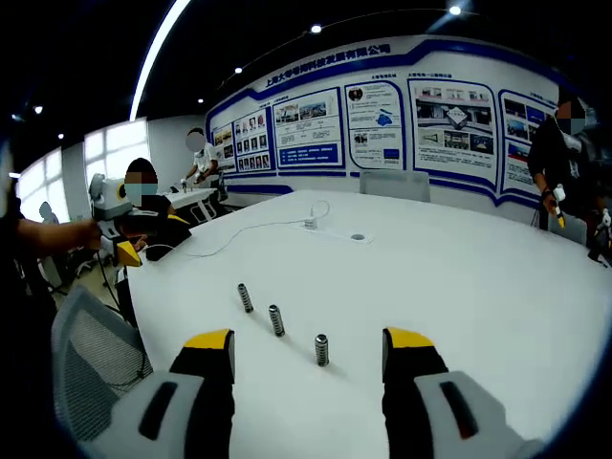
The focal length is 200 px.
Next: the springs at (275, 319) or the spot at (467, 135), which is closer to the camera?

the springs at (275, 319)

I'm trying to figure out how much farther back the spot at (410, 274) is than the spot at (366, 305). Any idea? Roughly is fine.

7 cm

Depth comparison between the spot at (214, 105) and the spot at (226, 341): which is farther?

the spot at (214, 105)

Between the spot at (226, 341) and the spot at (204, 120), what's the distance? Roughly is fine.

547 cm

